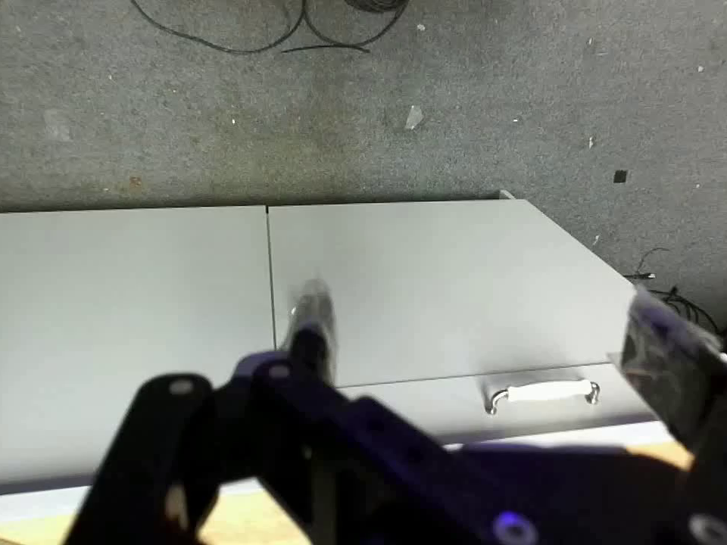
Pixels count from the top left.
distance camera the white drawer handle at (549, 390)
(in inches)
24.0 inches or so.

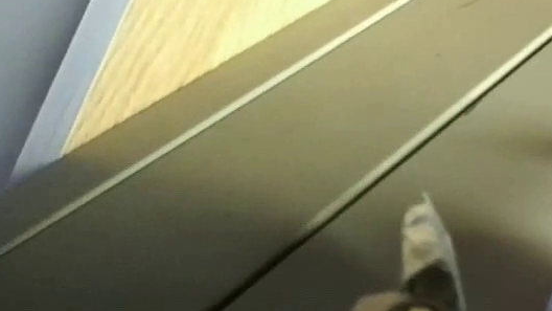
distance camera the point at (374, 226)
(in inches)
8.4 inches or so.

